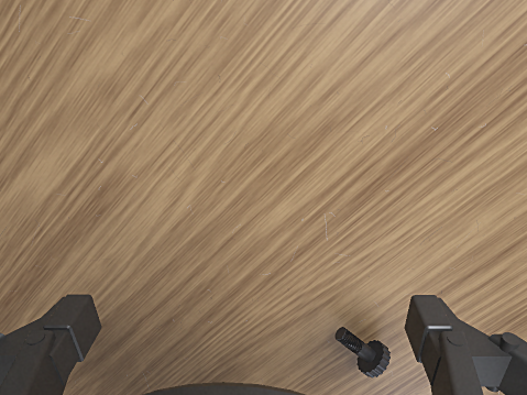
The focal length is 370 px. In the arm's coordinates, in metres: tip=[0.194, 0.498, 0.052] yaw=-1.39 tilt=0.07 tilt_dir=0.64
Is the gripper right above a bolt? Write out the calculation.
Bolt: at (369, 354)
Spot straight below the gripper: (266, 224)
Offset right in the image: about 0.055 m
Offset up in the image: about -0.069 m
Image right, in the arm's axes = (cos(yaw), sin(yaw)) = (cos(-1.39), sin(-1.39)) = (0.180, -0.984)
Image up, in the arm's axes = (-sin(yaw), cos(yaw)) = (0.984, 0.180)
Move = offset right * image right + offset up * image up = 0.055 * (0.180, -0.984) + (-0.069) * (0.984, 0.180) = (-0.058, -0.067) m
Goal = tip + move = (0.194, 0.498) + (-0.058, -0.067) = (0.136, 0.431) m
Length of the move = sqrt((-0.058)^2 + (-0.067)^2) = 0.089 m
Lined up (within 0.02 m)? 0.089 >= 0.02, so no
